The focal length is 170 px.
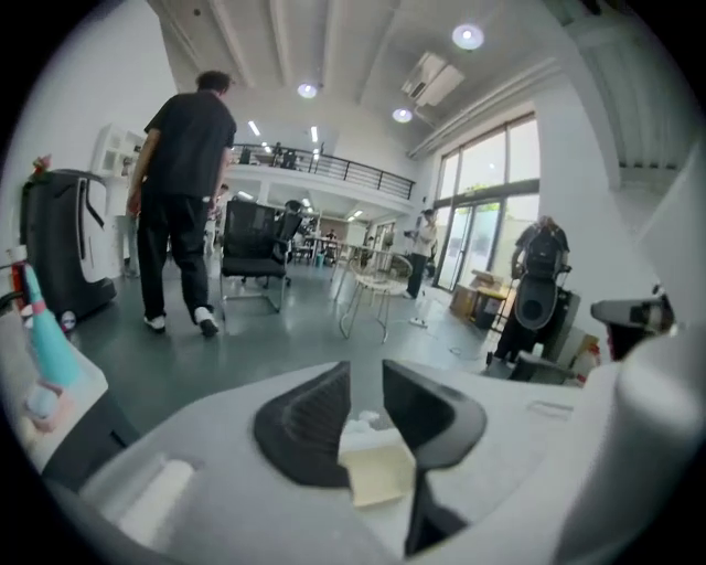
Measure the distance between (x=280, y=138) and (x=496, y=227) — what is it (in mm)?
8267

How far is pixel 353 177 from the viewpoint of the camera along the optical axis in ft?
16.98

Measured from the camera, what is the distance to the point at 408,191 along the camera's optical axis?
5643 millimetres

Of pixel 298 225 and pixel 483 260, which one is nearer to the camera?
pixel 298 225

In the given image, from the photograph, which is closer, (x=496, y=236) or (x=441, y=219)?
(x=496, y=236)

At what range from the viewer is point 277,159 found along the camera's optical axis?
15.248ft

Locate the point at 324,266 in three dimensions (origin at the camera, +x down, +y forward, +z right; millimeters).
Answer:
(-310, 4213, -944)

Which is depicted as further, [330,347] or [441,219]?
[441,219]

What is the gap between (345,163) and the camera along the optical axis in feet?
16.34

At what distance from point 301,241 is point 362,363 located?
3660 mm

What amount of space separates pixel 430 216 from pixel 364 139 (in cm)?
456.4

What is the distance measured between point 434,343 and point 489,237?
9.662ft

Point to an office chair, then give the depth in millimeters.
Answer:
[253, 238], 1362 millimeters

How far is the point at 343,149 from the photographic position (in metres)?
4.81

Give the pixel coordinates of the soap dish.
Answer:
[377, 471]

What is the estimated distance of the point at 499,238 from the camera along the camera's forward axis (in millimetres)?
2715

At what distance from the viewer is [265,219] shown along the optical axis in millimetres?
1423

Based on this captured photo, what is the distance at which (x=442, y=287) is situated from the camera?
13.753 feet

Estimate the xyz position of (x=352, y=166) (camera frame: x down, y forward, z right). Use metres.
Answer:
(-3.823, 5.035, -0.315)
